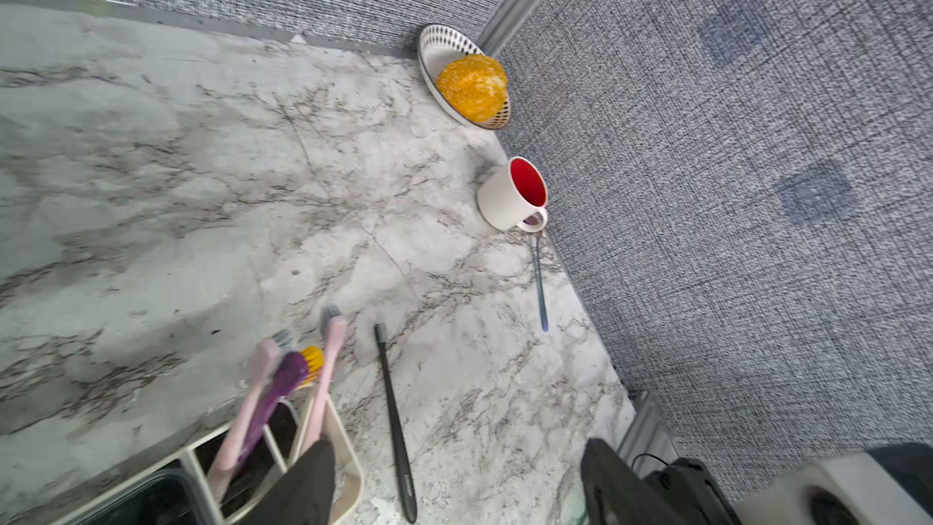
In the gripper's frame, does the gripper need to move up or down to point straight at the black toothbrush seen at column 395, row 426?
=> Down.
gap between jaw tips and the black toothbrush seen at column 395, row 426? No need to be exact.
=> 0.28 metres.
